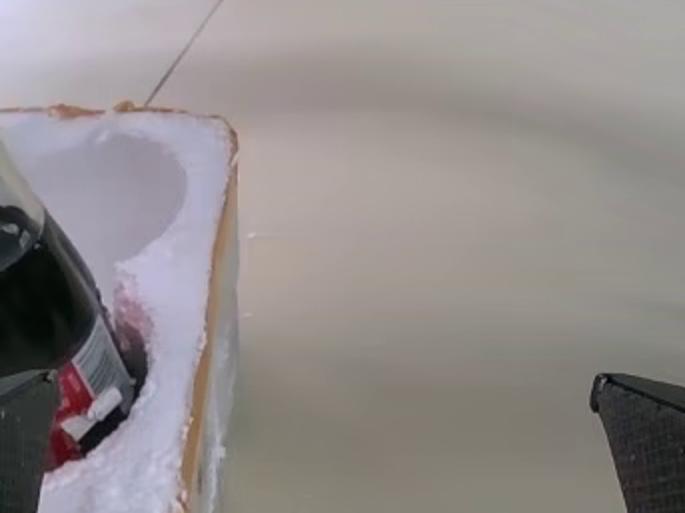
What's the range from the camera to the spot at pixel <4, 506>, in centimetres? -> Roughly 7.8 centimetres from the viewpoint.
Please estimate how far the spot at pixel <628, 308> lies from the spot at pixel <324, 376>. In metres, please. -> Estimated: 0.136 metres.
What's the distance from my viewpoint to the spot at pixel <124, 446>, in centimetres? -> Somewhere near 17.5 centimetres.
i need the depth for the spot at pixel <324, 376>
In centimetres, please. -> Somewhere near 31.4 centimetres.
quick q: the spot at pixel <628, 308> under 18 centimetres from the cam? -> nope
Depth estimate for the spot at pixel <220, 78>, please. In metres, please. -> That's 0.510 metres.
